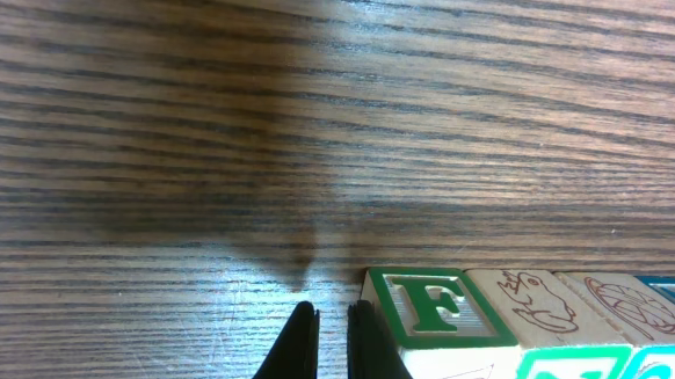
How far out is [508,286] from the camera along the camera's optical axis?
0.350 ft

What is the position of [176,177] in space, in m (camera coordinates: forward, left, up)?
(0.086, 0.037, 0.003)

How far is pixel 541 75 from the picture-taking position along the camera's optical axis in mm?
91

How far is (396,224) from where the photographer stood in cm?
10.2

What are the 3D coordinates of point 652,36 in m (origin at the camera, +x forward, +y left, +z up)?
(0.092, -0.076, 0.037)

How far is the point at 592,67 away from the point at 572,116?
0.040 feet

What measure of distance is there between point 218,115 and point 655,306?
12.9 centimetres

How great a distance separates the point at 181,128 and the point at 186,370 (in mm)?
74

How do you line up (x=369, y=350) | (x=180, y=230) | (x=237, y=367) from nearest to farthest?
(x=369, y=350), (x=180, y=230), (x=237, y=367)

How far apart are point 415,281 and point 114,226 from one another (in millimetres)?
78

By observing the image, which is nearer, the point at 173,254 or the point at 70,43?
the point at 70,43

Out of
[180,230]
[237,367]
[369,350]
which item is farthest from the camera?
[237,367]

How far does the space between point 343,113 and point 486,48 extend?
0.117ft

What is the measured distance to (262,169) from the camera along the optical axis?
0.089 meters

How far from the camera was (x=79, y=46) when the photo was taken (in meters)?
0.072

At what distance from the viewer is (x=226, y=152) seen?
8.6cm

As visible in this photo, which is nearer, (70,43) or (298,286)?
(70,43)

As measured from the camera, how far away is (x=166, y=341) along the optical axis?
0.105 m

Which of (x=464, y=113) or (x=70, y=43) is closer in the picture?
(x=70, y=43)

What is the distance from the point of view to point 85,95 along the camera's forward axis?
0.076 metres

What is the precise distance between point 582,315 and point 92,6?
0.438 feet

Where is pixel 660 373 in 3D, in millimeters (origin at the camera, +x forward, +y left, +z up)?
(97, -82, -47)

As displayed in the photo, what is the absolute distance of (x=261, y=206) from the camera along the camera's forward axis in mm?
93
